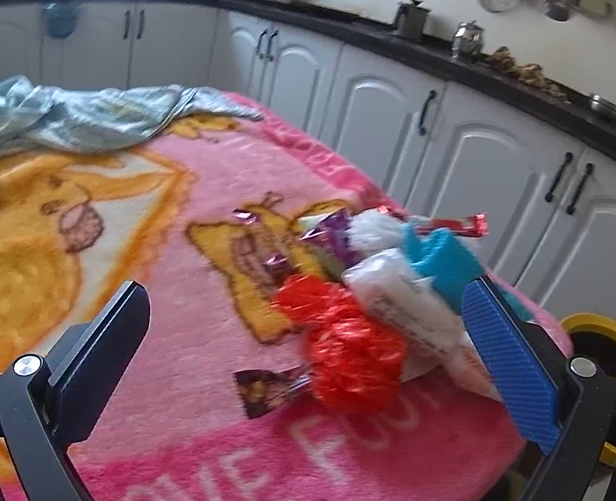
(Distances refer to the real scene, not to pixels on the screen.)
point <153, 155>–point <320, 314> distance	34.6 centimeters
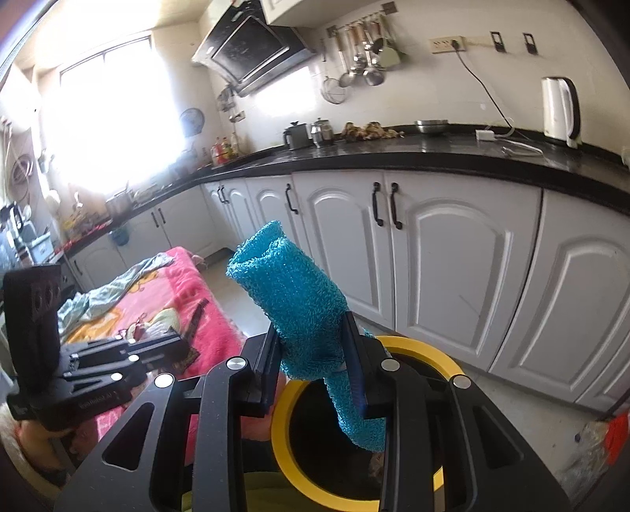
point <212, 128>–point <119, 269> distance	162.6 centimeters
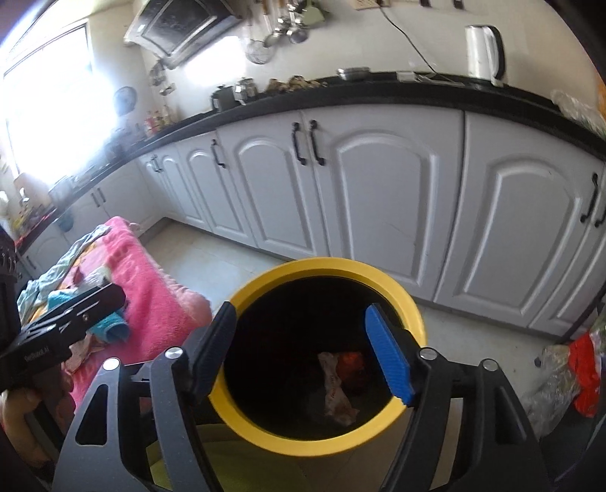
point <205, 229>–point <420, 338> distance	136.6 centimeters
